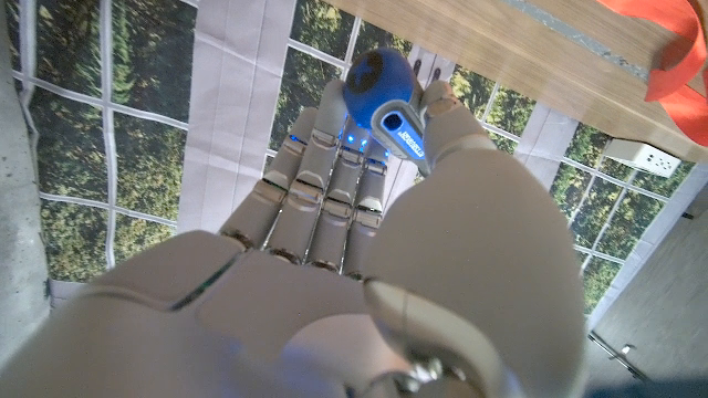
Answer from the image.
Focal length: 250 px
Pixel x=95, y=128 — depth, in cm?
Roughly 45.4 centimeters.
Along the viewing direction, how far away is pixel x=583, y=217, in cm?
Roughly 71.9 centimeters.
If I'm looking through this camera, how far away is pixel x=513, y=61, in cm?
Roughly 40.6 centimeters.
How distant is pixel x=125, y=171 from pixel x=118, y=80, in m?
Roughly 0.162 meters.
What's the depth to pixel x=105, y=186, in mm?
Roughly 501 millimeters.
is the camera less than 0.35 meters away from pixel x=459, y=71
No.
